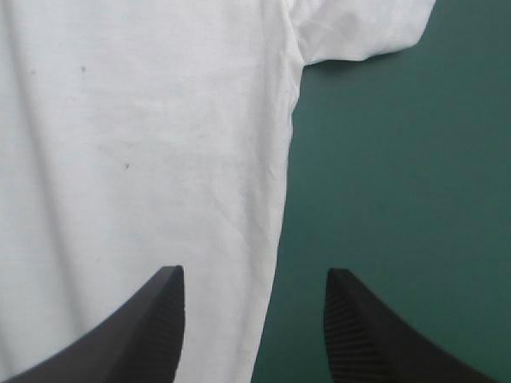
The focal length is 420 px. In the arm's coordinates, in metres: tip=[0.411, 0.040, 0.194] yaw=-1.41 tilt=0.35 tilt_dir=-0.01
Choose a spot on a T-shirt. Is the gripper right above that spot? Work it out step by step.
T-shirt: at (134, 118)
Where the gripper would land: (239, 241)
Offset right in the picture ≈ -0.058 m
Offset up in the picture ≈ 0.064 m
Picture right, in the arm's axes = (cos(yaw), sin(yaw)) = (cos(-1.41), sin(-1.41)) = (0.160, -0.987)
Picture up, in the arm's axes = (-sin(yaw), cos(yaw)) = (0.987, 0.160)
Move = offset right · picture right + offset up · picture up = -0.058 · (0.160, -0.987) + 0.064 · (0.987, 0.160) = (0.054, 0.067) m
Goal = tip + move = (0.411, 0.040) + (0.054, 0.067) = (0.465, 0.107) m
Distance to move = √(0.054² + 0.067²) = 0.086 m
Lined up (within 0.02 m)? 0.086 ≥ 0.02, so no
